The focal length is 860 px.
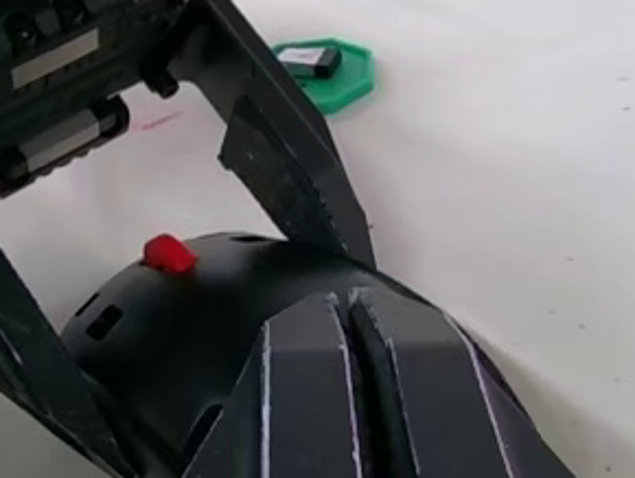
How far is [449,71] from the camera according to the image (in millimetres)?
264

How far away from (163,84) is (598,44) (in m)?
0.137

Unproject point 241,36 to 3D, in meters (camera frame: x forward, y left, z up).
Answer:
(0.182, 0.016, 0.043)

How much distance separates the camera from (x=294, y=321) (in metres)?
0.082

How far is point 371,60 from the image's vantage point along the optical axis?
0.874ft

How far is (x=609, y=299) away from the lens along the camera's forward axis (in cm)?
17.8

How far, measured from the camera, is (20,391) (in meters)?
0.147

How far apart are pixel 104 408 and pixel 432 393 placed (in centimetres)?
9.7

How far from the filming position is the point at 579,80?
24.8cm

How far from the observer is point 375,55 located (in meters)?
0.279

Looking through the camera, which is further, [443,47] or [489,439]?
[443,47]

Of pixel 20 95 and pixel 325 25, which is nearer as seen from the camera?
pixel 20 95

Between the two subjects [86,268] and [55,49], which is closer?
[55,49]

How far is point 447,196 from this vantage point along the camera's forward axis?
212 mm

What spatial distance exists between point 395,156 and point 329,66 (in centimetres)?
4.7

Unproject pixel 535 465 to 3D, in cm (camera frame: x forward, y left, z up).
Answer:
(6.6, -1.6, -1.7)

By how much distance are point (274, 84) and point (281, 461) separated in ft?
0.413
